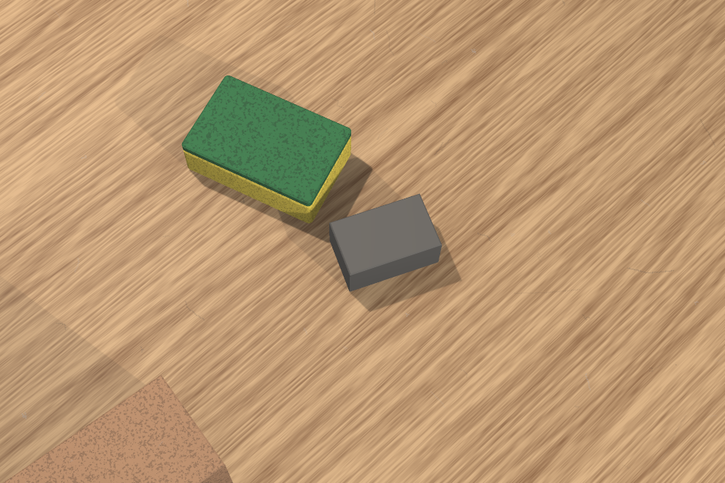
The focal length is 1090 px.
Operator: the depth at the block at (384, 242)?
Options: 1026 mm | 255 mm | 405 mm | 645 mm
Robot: 645 mm
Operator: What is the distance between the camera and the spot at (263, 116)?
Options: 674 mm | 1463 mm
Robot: 674 mm
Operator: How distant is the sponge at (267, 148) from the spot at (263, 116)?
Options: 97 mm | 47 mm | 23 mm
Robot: 23 mm
